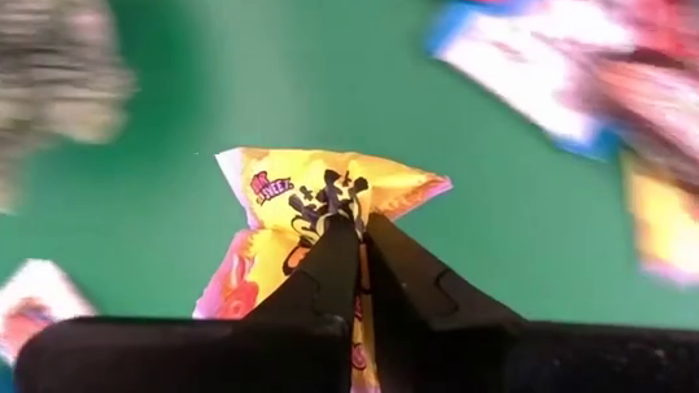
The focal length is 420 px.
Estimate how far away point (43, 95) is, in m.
0.13
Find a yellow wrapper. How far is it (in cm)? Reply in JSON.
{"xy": [675, 223], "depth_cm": 20.0}
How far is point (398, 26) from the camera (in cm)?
21.2
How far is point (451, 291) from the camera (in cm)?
6.6
